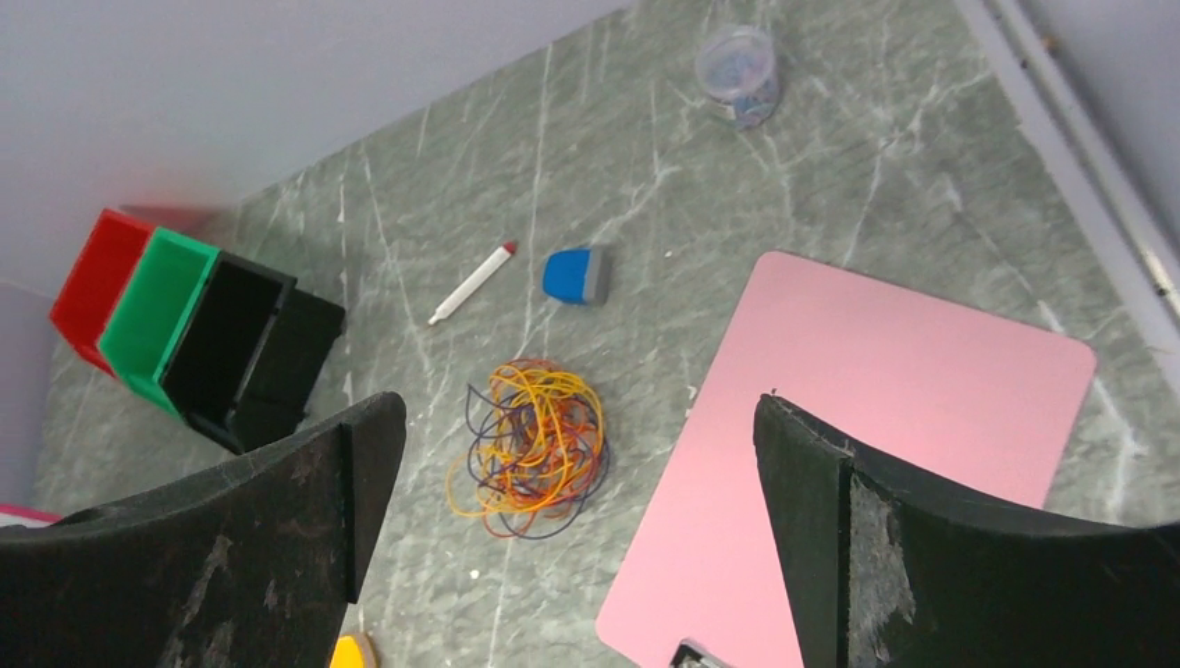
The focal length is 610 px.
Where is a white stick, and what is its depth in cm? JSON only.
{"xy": [501, 253], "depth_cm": 54.9}
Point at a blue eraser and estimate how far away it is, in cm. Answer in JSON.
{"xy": [575, 267], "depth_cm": 50.0}
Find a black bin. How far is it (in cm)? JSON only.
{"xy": [267, 372], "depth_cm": 54.7}
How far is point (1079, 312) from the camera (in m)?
0.37
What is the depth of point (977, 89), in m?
0.44
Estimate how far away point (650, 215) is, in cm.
51.1
